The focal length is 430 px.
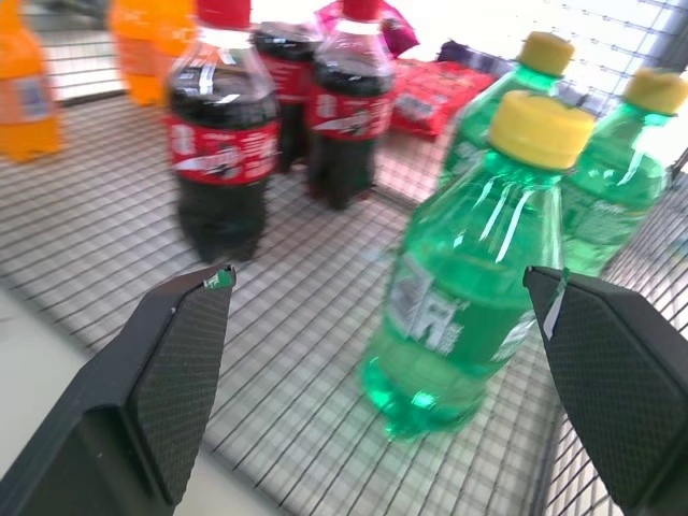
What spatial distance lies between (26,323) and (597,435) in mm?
263

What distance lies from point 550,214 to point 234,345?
175mm

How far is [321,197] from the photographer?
13.36 inches

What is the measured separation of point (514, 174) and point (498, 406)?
15.6 centimetres

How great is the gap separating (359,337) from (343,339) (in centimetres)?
1.0

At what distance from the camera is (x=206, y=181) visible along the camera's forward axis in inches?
9.45

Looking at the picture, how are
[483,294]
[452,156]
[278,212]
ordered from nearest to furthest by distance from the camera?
1. [483,294]
2. [452,156]
3. [278,212]

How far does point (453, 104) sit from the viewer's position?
1.672ft

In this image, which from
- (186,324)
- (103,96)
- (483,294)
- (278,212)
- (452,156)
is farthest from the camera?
(103,96)

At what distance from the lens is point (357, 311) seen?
27.9cm

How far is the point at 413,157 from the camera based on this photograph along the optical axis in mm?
474

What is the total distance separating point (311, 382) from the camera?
0.23 meters

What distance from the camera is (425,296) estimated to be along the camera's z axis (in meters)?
0.16

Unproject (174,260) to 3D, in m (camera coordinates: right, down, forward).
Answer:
(-0.111, 0.002, 0.284)

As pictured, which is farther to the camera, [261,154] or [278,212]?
[278,212]

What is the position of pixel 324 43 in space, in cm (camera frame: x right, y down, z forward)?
(-1.1, -14.8, 29.2)

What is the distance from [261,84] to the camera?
9.28 inches

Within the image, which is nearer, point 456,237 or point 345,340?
point 456,237

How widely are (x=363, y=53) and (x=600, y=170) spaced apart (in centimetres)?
16.6

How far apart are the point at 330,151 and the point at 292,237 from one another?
0.07m

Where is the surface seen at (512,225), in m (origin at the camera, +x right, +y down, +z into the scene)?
(0.058, -0.011, 0.142)

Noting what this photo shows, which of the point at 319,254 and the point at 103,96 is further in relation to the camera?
the point at 103,96

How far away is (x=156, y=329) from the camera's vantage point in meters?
0.07
